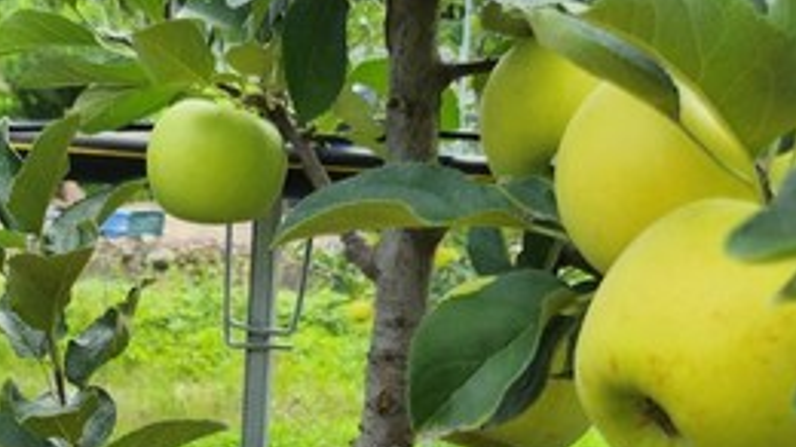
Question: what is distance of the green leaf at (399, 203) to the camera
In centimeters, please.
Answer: 91.2cm

